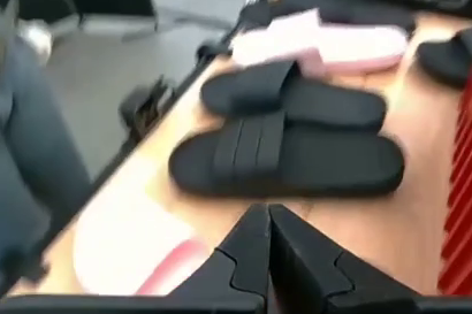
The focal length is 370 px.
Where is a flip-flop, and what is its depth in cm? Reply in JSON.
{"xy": [265, 158], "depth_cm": 37.3}
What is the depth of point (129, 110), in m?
0.452
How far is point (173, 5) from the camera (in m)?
2.437
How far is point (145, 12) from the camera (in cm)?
217.7
